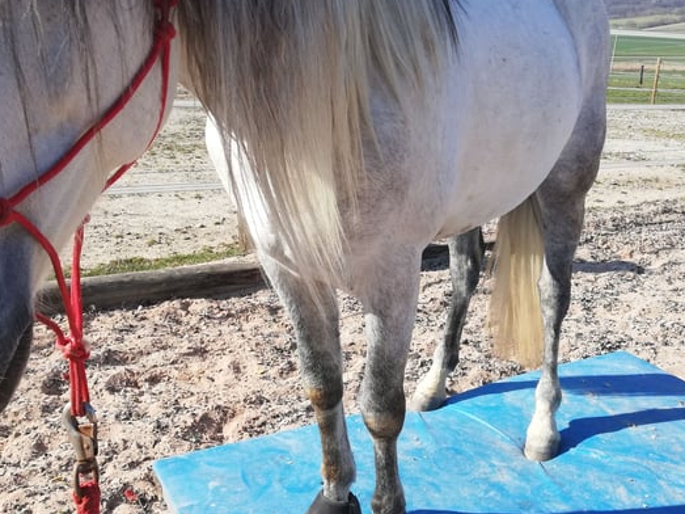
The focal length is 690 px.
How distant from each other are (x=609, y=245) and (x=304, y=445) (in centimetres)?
342

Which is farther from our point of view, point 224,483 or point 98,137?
point 224,483

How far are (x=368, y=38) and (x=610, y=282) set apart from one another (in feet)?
11.8

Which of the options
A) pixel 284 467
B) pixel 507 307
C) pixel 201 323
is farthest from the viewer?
pixel 201 323

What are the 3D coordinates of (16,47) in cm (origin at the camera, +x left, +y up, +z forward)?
(42, 27, 90)

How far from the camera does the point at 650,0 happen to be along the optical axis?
244 ft

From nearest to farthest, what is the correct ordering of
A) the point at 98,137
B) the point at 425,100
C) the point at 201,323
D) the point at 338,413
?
1. the point at 98,137
2. the point at 425,100
3. the point at 338,413
4. the point at 201,323

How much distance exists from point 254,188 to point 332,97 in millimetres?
316

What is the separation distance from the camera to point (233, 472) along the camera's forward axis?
8.08 ft

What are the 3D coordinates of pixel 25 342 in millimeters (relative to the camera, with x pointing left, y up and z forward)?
(477, -130, 1045)

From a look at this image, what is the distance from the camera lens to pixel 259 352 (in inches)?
138

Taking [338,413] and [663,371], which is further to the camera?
[663,371]

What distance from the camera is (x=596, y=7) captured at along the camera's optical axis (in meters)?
2.62

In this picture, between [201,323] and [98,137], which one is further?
[201,323]

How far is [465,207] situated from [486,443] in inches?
44.0

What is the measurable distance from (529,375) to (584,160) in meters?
1.10

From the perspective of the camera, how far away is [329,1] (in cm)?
122

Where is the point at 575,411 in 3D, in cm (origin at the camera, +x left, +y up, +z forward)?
(-101, -66, 292)

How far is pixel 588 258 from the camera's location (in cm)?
488

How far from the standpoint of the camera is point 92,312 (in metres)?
3.87

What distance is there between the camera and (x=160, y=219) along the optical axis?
229 inches

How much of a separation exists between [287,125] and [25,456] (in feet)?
6.64

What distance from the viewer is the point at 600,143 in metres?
2.68
